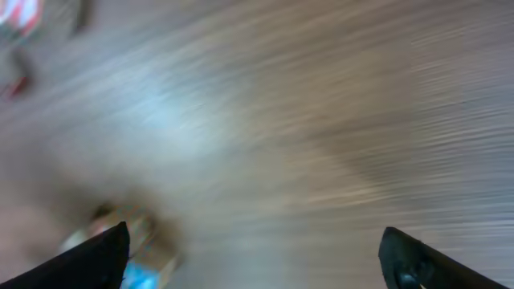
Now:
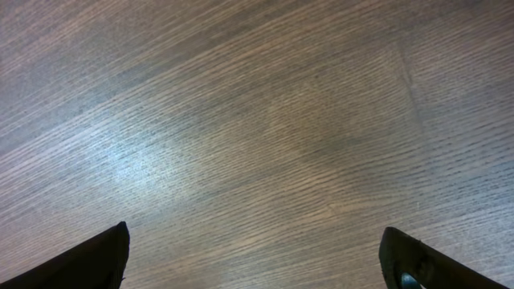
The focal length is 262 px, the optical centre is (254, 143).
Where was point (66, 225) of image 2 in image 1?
[163, 137]
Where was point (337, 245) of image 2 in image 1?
[473, 213]
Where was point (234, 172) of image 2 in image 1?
[367, 108]
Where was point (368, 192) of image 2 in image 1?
out of view
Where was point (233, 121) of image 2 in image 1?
[384, 46]
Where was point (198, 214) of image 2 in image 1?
[312, 149]
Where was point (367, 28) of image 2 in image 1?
out of view
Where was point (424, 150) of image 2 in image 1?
out of view
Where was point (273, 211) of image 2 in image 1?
[403, 160]
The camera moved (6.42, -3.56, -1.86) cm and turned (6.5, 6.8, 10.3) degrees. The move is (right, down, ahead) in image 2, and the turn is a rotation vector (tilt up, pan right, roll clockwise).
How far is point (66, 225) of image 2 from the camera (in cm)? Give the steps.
Match in image 1: (163, 137)
Lens distortion: small
With the camera's turn undone = (163, 137) rotated by (-6.5, -6.8, -10.3) degrees = (129, 187)
Shift in x = 129 - 66 = 63 px
Pixels from centre = 129 - 254 = -125 px
Depth = (focal length * move right - pixels from centre * move ahead) / shift = (262 * 6.42 - (-125) * (-1.86)) / 63 = (1682.04 - 232.5) / 63 = 1449.54 / 63 = 23.0 cm
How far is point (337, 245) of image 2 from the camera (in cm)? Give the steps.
Match in image 1: (473, 213)
Lens distortion: small
With the camera's turn undone = (473, 213) rotated by (-6.5, -6.8, -10.3) degrees = (440, 202)
Shift in x = 440 - 337 = 103 px
Pixels from centre = 440 - 254 = 186 px
Depth = (focal length * move right - pixels from centre * move ahead) / shift = (262 * 6.42 - 186 * (-1.86)) / 103 = (1682.04 - (-345.96)) / 103 = 2028 / 103 = 19.7 cm
